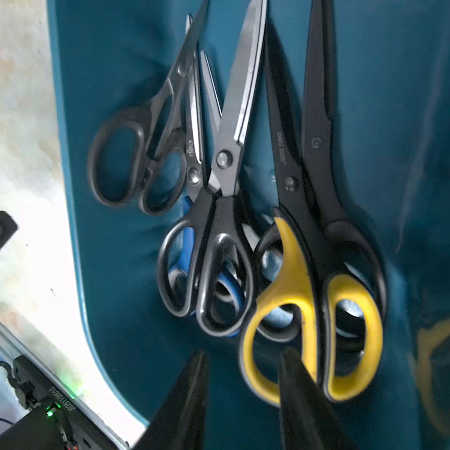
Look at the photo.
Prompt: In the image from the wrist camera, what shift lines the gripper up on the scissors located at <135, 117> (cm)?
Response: 4.9 centimetres to the left and 7.5 centimetres up.

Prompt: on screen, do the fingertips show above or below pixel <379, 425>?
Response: Above.

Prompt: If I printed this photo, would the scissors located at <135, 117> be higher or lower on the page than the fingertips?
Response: Higher.

